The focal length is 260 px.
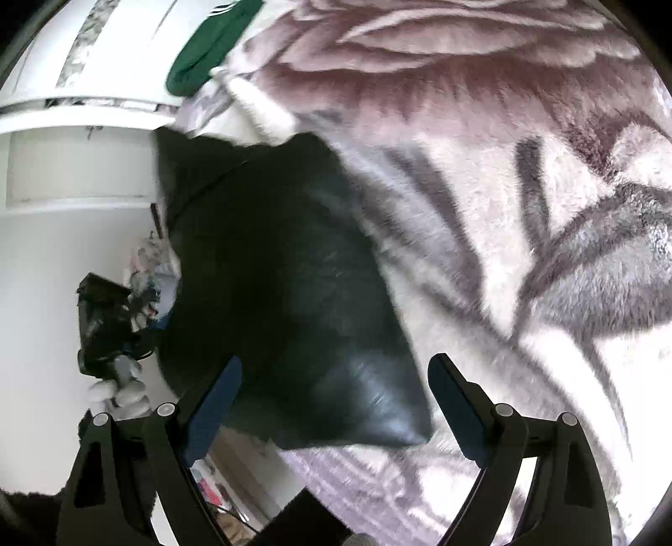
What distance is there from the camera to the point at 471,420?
0.236ft

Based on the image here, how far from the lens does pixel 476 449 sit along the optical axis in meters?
0.063
